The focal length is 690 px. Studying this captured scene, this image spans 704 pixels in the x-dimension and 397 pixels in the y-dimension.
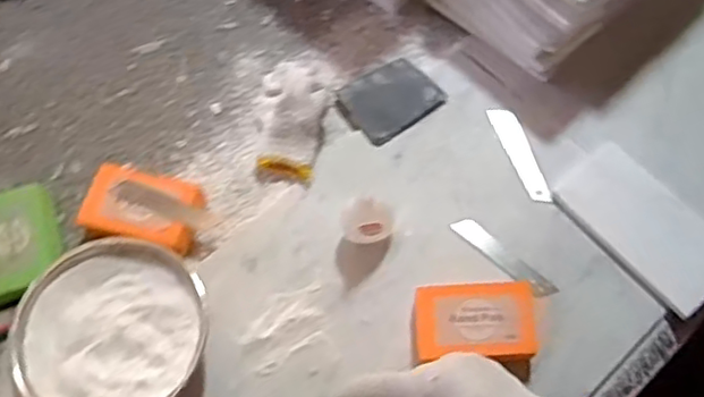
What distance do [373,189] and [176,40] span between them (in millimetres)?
267

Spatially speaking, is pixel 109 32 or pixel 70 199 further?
pixel 109 32

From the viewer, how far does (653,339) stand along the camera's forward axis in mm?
562

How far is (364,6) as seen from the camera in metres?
0.718

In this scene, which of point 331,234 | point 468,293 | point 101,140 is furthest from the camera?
point 101,140

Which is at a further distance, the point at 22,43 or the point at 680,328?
the point at 22,43

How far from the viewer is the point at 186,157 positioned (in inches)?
26.14

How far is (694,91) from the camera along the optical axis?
2.105ft

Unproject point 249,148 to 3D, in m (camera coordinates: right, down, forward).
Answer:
(-0.095, -0.047, 0.660)

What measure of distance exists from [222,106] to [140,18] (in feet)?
0.464

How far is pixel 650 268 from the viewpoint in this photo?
571 mm

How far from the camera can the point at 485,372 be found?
1.531ft

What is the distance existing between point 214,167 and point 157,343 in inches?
7.14

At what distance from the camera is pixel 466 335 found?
21.09 inches

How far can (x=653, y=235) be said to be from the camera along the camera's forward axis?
58.4 cm

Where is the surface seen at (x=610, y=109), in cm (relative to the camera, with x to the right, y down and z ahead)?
(24.3, -8.3, 63.8)

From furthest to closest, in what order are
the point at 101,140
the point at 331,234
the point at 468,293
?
the point at 101,140
the point at 331,234
the point at 468,293

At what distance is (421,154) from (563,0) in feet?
0.589

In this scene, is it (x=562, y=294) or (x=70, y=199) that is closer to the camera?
(x=562, y=294)

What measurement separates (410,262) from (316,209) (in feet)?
0.320

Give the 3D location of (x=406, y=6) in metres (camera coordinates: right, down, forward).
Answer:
(0.057, -0.196, 0.710)

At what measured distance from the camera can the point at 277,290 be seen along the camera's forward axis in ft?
1.938

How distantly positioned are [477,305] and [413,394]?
0.369 feet
